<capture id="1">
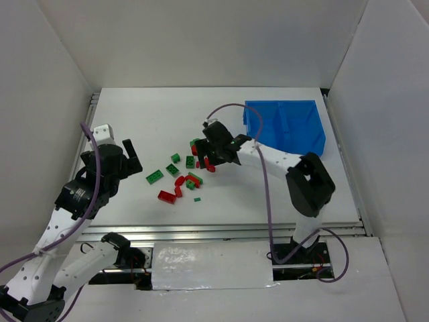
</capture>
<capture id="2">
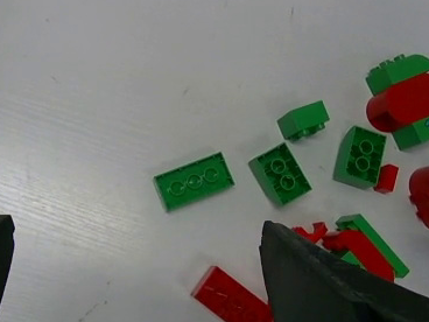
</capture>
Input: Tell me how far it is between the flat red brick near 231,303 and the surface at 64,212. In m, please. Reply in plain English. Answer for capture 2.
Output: roughly 0.16 meters
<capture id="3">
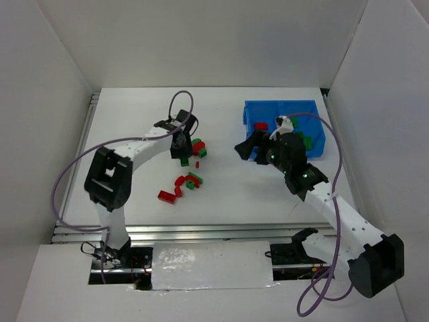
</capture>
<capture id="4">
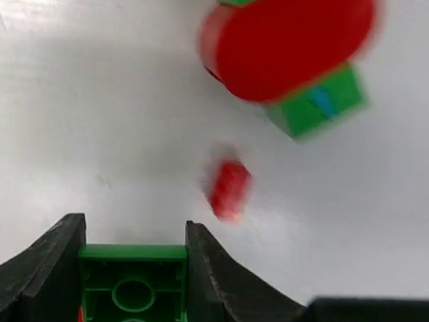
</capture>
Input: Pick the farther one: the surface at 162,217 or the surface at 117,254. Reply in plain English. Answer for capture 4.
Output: The farther one is the surface at 162,217.
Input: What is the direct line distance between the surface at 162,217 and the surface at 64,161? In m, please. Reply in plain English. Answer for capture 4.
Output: Somewhere around 0.05 meters.
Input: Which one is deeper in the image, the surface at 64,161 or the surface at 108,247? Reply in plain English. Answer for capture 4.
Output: The surface at 64,161 is further.
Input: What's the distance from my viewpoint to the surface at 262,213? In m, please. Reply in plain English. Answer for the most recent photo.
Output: Looks like 0.23 meters.
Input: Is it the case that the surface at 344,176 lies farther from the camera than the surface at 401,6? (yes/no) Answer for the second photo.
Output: No
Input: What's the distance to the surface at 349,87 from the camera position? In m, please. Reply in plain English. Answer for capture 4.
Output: Close to 0.18 meters.
